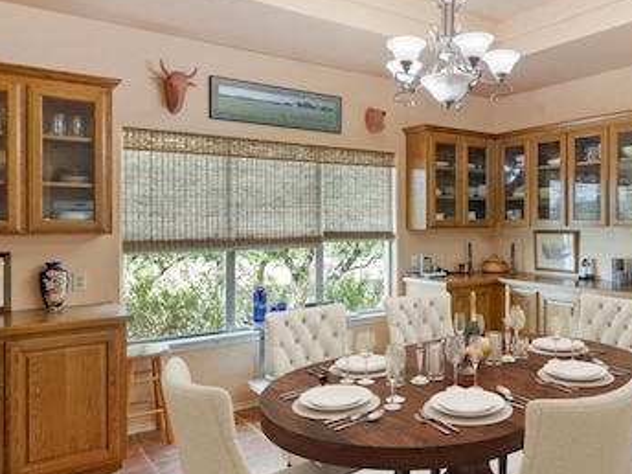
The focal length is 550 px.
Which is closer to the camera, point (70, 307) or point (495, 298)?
point (70, 307)

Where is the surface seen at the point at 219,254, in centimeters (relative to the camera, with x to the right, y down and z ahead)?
(-68, 13, 441)

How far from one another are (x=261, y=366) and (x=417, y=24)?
9.14 ft

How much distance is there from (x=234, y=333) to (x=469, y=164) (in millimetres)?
2569

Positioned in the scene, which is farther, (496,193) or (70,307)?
(496,193)

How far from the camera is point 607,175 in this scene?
4.06 meters

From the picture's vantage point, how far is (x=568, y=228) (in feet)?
15.1

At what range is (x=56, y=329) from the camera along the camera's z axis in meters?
3.28

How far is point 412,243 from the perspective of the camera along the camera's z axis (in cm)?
507

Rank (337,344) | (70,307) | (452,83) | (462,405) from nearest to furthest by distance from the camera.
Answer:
(462,405)
(452,83)
(337,344)
(70,307)

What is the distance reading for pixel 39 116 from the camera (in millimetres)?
3490

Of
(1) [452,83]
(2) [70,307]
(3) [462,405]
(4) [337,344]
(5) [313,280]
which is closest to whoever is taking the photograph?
(3) [462,405]

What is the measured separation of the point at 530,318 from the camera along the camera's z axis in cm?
448

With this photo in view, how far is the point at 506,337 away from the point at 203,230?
2.41 meters

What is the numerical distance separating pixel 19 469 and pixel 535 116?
4674 mm

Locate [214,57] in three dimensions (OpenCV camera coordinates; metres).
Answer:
(-0.71, -1.32, 4.24)

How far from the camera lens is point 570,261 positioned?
472 centimetres

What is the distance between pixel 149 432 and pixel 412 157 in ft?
9.70

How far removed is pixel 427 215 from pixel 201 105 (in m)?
2.04

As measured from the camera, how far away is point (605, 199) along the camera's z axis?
161 inches

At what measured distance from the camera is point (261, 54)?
4.39m

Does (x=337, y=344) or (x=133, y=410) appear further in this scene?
(x=133, y=410)

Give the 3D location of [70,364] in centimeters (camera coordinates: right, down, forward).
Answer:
(-127, 68, 333)
